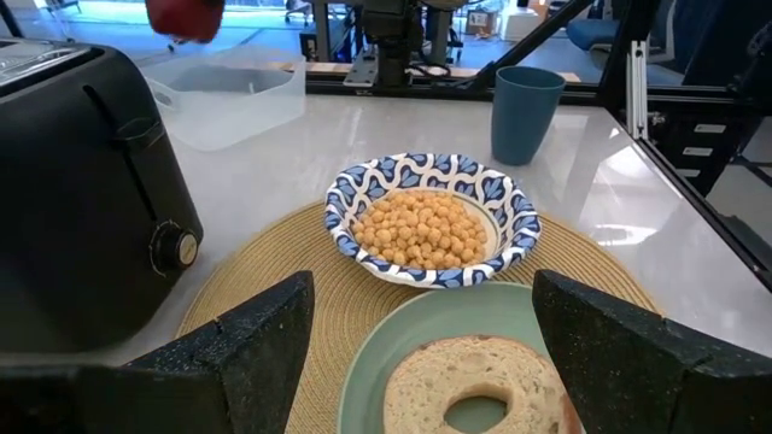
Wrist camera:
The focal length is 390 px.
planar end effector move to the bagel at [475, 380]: Right 4.2 centimetres; down 11.6 centimetres.
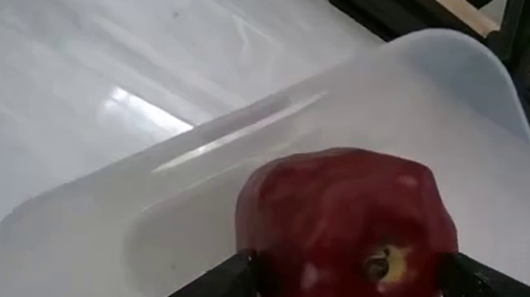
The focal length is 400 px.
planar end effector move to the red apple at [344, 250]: Left 0.3 centimetres; up 1.0 centimetres.
